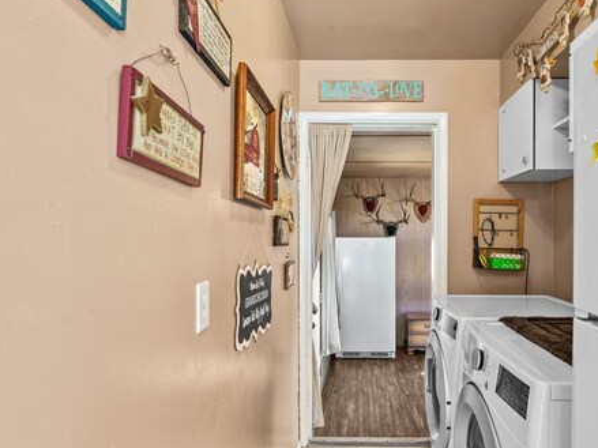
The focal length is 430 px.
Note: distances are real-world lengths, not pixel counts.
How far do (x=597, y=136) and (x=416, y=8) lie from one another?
65.3 inches

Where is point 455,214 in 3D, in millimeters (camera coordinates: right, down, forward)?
(963, -58, 2535)

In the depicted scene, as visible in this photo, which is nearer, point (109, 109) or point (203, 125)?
point (109, 109)

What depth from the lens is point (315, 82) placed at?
2.70 metres

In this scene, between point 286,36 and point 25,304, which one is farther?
point 286,36

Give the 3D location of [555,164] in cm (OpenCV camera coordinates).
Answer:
(120, -28, 190)

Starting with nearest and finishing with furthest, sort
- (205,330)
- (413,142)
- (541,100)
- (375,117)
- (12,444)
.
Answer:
(12,444) → (205,330) → (541,100) → (375,117) → (413,142)

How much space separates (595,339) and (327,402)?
3081mm

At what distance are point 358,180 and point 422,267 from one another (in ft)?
4.63

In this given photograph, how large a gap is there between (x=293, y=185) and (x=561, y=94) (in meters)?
1.40

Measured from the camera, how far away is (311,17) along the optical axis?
2192 mm

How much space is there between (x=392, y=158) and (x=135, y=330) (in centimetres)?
407

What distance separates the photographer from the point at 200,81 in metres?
1.08

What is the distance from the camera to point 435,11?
206cm

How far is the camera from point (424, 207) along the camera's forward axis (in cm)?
539

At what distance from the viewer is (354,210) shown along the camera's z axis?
557 cm

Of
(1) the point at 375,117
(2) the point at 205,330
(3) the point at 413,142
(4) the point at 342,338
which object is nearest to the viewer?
(2) the point at 205,330

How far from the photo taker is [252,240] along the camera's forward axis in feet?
5.07

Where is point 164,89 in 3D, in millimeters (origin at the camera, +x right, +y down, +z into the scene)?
(-256, -260, 876)

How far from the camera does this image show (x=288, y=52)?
7.45 feet

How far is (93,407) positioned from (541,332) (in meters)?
1.31

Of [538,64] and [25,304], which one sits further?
[538,64]

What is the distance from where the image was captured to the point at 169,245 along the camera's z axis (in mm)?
903
